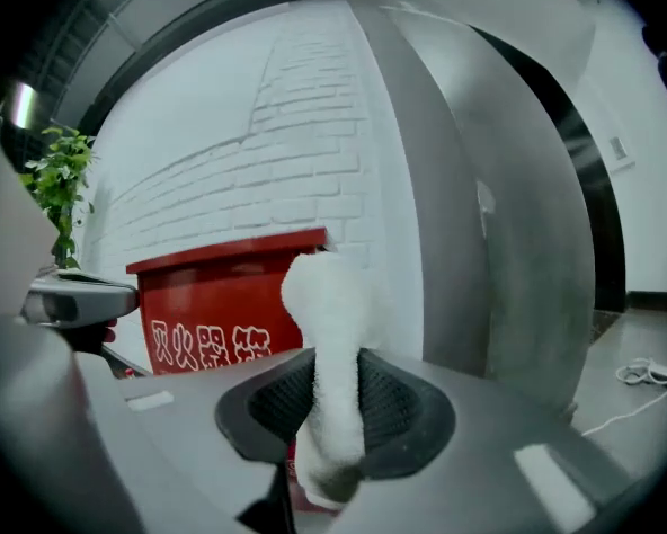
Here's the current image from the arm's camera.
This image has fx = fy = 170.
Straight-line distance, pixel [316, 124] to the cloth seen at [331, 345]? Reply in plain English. The 3D distance between pixel [316, 124] and the cloth seen at [331, 345] comes to 58 cm.
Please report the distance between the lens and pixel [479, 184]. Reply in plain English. Relative to the camera, pixel [479, 184] sits at a depth of 17 cm.
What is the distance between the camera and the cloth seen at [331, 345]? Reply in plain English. The range from the camera to the cloth seen at [331, 345] is 10 cm.
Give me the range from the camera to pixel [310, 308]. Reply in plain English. Pixel [310, 308] lies at roughly 11 cm from the camera.
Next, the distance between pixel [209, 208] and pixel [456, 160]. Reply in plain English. The Euclidean distance from pixel [209, 208] to pixel [456, 160] measures 62 cm.
